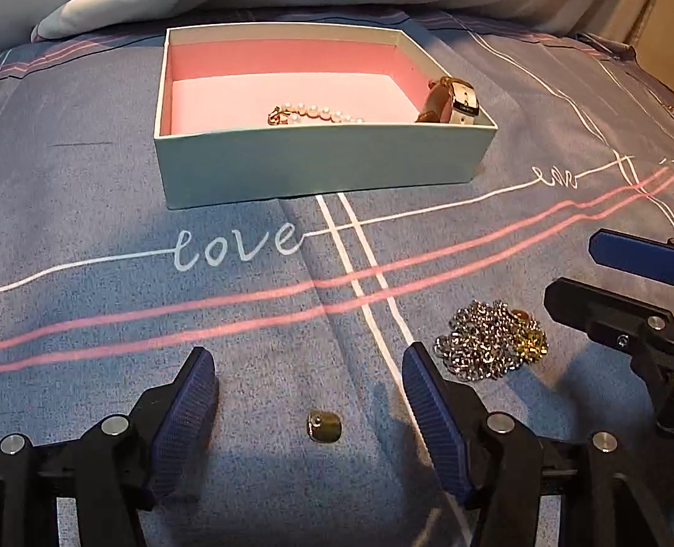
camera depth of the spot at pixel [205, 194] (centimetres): 18.6
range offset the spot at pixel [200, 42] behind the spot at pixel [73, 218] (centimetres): 6.9
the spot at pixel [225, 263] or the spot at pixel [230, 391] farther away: spot at pixel [225, 263]
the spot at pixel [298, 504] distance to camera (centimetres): 11.6
